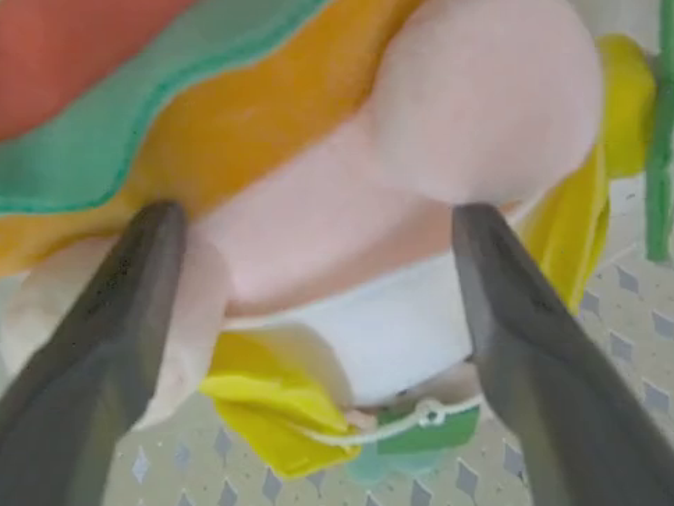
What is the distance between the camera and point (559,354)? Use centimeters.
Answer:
8 cm.
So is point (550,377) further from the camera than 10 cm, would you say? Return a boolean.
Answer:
False
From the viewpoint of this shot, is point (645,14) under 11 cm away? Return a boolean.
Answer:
False
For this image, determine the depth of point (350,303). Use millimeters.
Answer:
115 mm.
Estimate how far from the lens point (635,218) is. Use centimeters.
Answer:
19 cm.
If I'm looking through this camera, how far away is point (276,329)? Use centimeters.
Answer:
12 cm.
